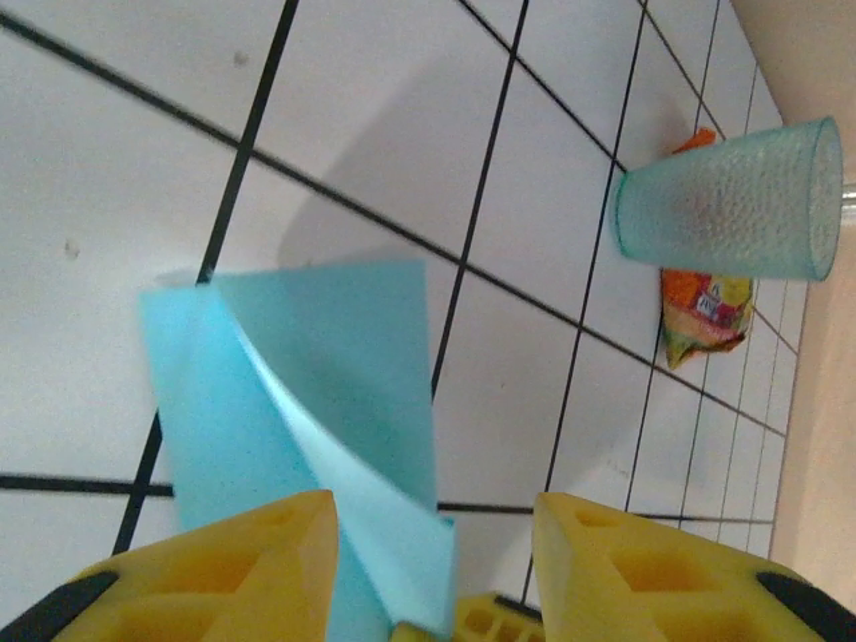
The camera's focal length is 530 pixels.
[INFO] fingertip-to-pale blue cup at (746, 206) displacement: 148 mm to the right, 12 mm up, 177 mm forward.
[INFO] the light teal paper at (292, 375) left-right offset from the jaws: 45 mm to the left.
